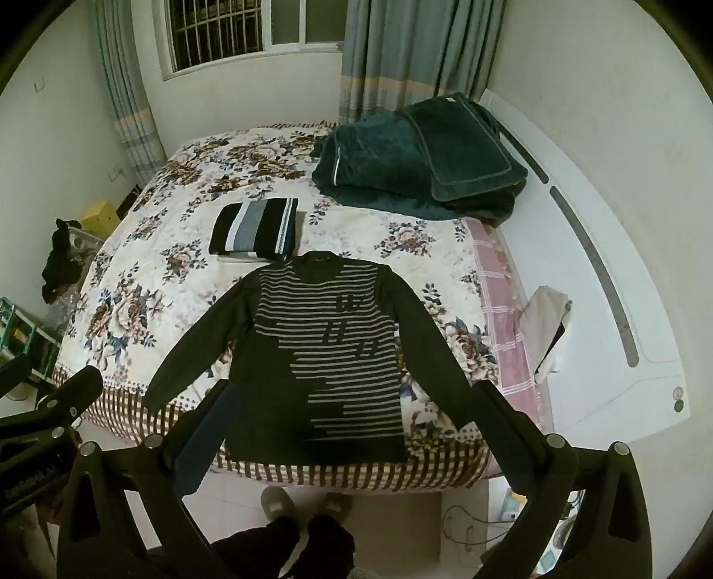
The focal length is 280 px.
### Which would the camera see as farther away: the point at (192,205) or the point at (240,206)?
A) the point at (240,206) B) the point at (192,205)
B) the point at (192,205)

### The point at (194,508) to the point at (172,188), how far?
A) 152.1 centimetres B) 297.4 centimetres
A) 152.1 centimetres

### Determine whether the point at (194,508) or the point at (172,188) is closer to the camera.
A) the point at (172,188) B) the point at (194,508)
B) the point at (194,508)

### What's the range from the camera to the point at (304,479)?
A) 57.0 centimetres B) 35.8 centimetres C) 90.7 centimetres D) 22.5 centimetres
A) 57.0 centimetres

